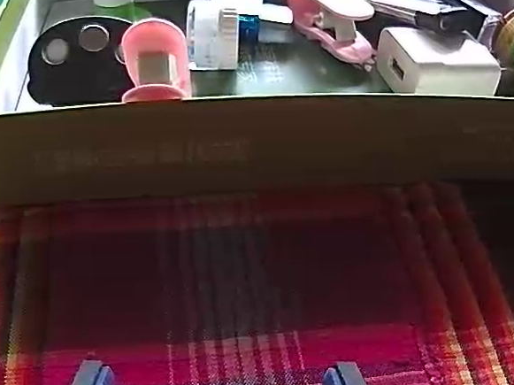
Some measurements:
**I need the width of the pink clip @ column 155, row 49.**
Probably around 1.8 centimeters.

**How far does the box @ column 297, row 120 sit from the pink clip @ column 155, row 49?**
Estimated: 4.4 centimeters.

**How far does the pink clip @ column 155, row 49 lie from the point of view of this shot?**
It's roughly 14.4 centimeters from the lens.

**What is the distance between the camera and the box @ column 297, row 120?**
Roughly 14.6 centimeters.

